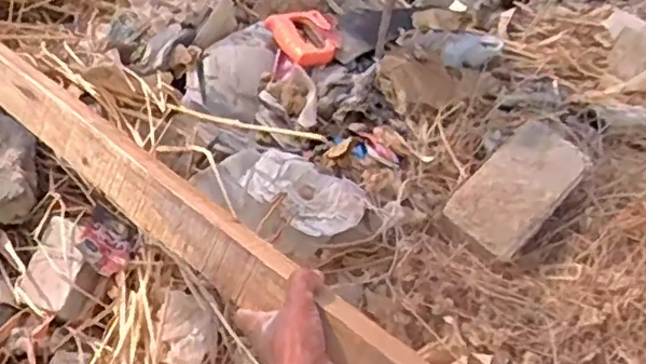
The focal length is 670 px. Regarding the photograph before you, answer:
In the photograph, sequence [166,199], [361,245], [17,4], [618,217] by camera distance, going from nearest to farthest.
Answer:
[166,199], [361,245], [618,217], [17,4]

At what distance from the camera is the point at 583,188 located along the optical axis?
1.066 m

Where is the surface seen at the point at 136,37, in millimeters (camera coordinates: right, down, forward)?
(-316, -244, 1085)

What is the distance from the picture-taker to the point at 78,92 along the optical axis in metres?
1.009

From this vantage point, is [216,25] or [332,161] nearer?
[332,161]

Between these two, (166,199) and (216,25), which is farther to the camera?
(216,25)

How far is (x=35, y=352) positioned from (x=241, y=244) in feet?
1.111

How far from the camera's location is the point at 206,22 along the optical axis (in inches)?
43.86

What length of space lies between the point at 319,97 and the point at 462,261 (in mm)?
320

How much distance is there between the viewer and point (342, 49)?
3.629 feet

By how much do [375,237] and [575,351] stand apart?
0.903ft

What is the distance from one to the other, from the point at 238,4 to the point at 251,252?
28.50 inches

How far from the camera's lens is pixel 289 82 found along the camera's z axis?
1040mm

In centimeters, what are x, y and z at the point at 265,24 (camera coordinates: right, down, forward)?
(-10.0, -26.3, 111.2)

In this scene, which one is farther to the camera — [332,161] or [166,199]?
[332,161]

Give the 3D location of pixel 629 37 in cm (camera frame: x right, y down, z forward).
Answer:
(53.7, -26.0, 130.7)

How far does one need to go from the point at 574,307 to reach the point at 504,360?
117 mm

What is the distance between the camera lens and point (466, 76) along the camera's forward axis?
1.216 m

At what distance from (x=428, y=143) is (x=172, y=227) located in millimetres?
475

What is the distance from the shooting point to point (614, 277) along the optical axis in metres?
0.949

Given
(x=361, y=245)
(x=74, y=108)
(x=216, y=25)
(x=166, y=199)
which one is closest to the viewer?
(x=166, y=199)

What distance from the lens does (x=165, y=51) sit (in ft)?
3.307

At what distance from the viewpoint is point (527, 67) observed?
1.379 meters
